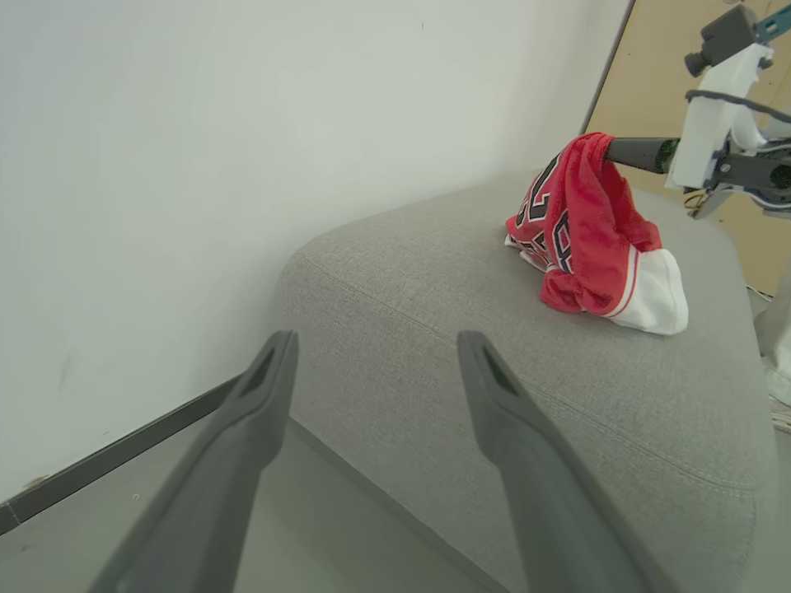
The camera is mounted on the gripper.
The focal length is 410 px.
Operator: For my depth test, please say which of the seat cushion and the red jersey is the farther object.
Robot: seat cushion
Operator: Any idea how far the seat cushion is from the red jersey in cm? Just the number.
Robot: 15.3
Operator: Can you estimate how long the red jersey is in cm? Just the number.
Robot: 16.5
